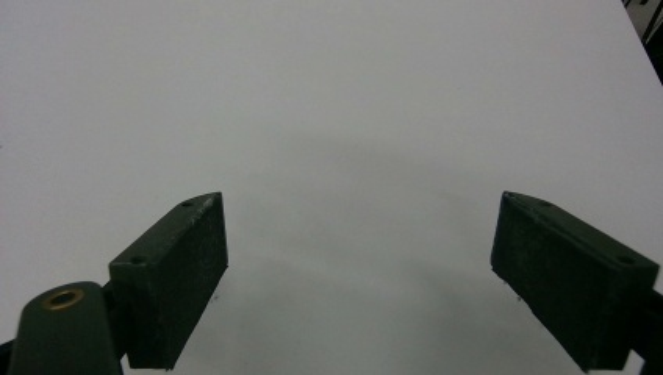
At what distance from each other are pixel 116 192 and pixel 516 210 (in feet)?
0.45

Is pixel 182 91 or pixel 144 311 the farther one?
pixel 182 91

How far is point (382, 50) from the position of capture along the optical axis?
197 mm

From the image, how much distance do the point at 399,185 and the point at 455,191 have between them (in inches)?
0.91

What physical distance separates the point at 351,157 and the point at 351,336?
0.07 m

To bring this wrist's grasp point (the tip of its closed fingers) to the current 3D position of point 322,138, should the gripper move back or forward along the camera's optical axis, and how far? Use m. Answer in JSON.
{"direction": "forward", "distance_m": 0.039}

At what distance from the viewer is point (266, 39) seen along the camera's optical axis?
0.650 feet

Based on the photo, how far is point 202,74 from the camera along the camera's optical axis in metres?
0.18

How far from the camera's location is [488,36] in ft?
0.70

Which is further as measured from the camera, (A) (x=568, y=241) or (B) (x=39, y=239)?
(B) (x=39, y=239)

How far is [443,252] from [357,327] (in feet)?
0.14

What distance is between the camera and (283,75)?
0.18m

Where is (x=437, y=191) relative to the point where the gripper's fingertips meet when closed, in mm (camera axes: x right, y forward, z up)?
(34, 25, 5)

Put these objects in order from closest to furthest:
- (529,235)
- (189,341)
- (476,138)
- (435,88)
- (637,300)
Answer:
(637,300) → (529,235) → (189,341) → (476,138) → (435,88)

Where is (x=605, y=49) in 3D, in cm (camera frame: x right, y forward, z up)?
(17.1, 21.0, 8.6)

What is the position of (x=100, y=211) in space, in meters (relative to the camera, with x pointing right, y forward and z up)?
(-0.085, 0.124, -0.009)

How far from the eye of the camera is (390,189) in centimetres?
13.7

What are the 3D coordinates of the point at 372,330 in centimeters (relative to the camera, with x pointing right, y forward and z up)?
(1.3, 10.4, -4.4)

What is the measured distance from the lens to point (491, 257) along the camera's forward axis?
11.2cm

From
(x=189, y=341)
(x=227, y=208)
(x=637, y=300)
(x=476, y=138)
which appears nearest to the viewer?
(x=637, y=300)

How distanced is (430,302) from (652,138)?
14.8 centimetres

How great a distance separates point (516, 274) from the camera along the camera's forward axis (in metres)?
0.08

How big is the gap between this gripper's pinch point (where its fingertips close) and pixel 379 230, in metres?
0.02

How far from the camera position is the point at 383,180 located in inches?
5.49

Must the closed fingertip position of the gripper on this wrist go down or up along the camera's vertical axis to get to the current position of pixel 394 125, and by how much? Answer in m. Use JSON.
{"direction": "up", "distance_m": 0.035}

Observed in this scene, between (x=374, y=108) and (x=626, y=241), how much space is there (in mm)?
115

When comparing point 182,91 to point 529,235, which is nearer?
point 529,235
